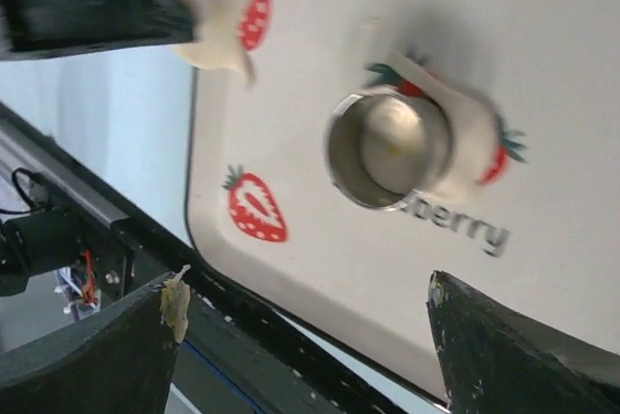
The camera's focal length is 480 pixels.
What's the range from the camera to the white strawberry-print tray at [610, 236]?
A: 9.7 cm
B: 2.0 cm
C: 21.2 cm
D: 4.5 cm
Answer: C
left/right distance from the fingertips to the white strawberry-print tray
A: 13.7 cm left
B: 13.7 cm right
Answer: B
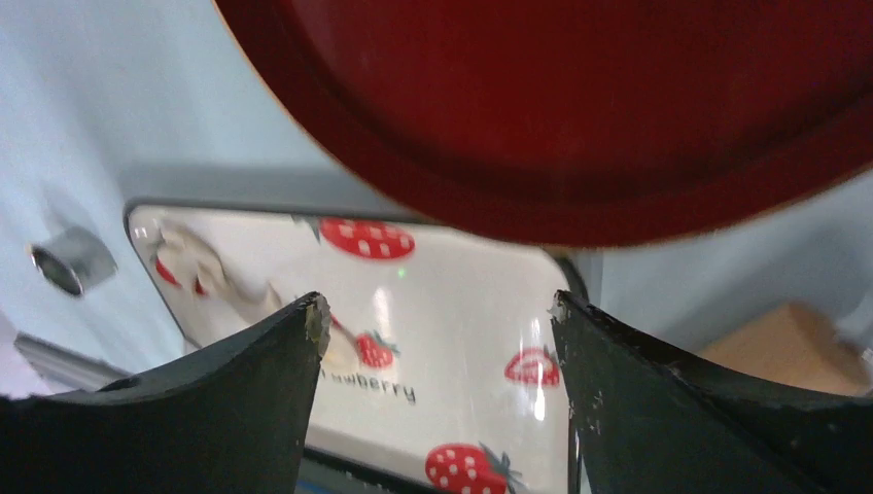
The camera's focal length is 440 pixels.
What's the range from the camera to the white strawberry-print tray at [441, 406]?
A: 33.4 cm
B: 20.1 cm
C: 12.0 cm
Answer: A
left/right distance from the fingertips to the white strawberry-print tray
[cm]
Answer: 0.1 cm right
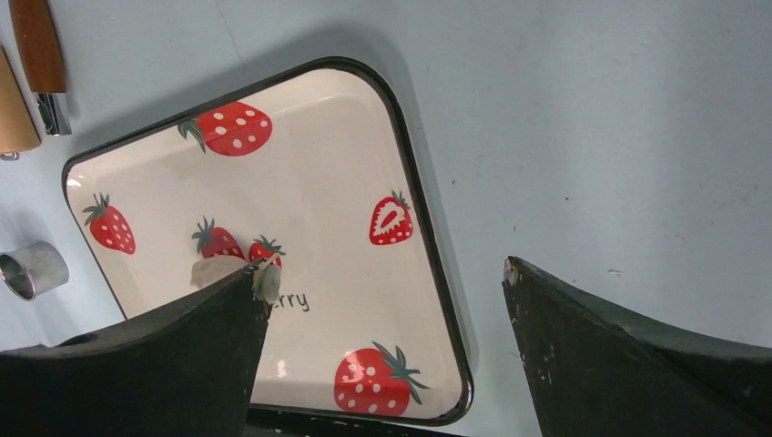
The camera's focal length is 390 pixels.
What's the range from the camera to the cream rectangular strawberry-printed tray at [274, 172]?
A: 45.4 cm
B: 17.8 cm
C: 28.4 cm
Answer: C
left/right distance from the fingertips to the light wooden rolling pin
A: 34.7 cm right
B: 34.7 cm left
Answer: B
